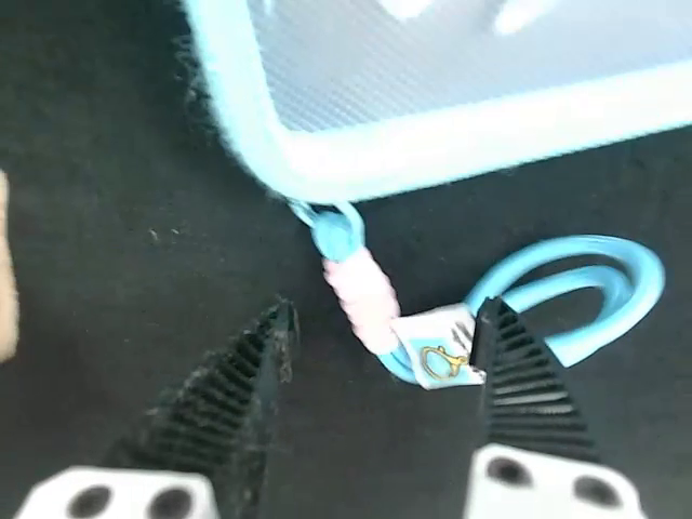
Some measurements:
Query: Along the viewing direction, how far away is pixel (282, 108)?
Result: Pixel (282, 108) sits about 13.1 centimeters away.
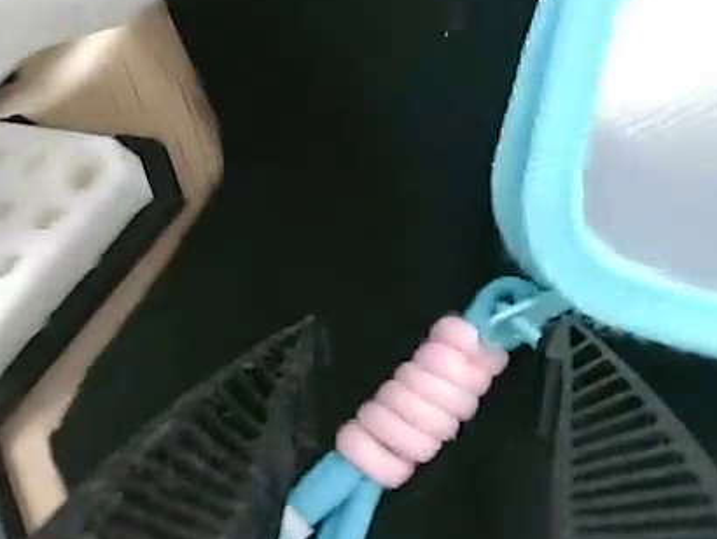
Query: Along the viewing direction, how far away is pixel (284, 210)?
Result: Pixel (284, 210) sits about 16.2 centimeters away.
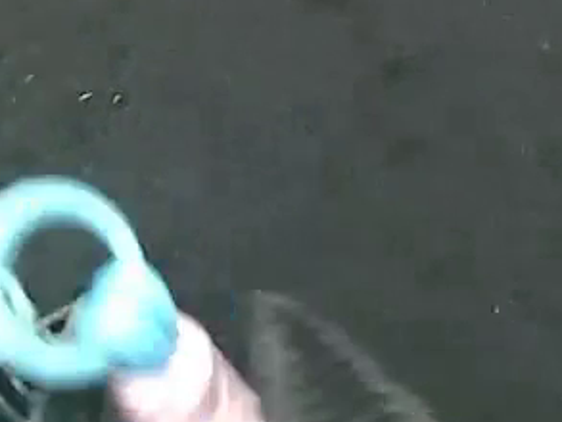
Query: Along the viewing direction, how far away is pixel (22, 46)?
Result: Pixel (22, 46) sits about 26.4 centimeters away.
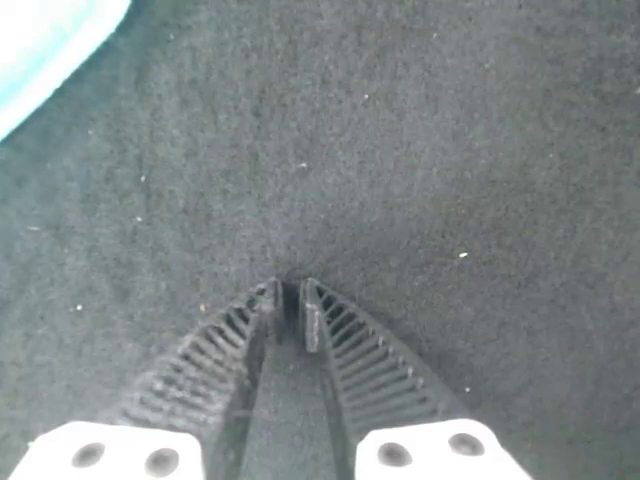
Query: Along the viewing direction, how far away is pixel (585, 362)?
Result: Pixel (585, 362) sits about 13.6 centimeters away.
